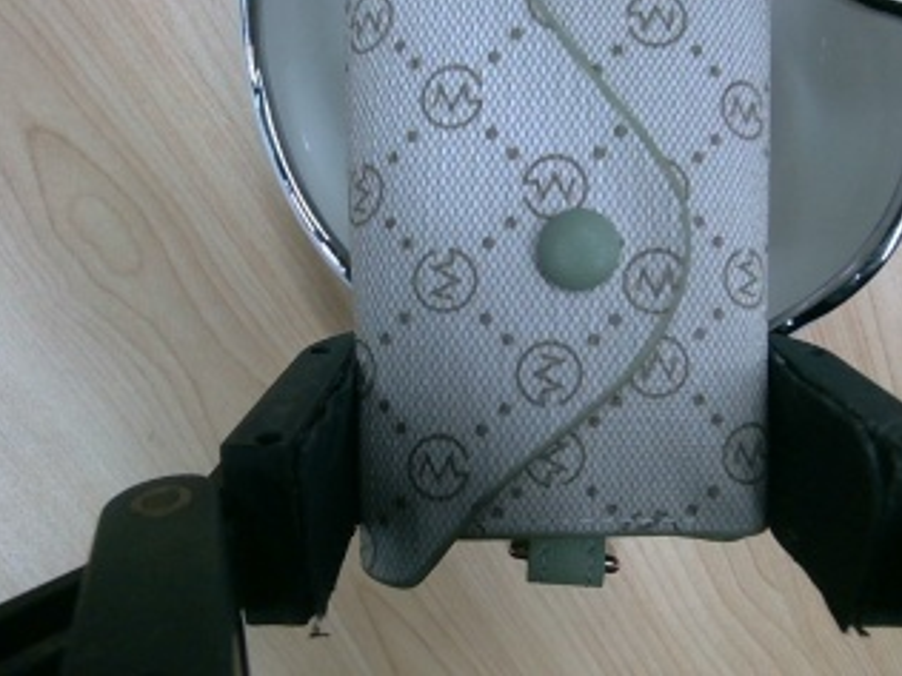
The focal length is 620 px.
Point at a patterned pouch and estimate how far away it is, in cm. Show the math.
Location: (560, 260)
Edge pixels: (355, 288), (763, 288)
Apparent size = 763 - 355 = 408 px
True size ≈ 5.4 cm
Depth = focal length * true size / apparent size = 620 * 5.4 / 408 = 8.2 cm
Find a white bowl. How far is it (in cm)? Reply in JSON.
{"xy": [295, 164], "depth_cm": 11.9}
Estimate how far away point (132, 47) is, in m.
0.17
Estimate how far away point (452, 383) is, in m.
0.08
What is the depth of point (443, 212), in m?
0.08
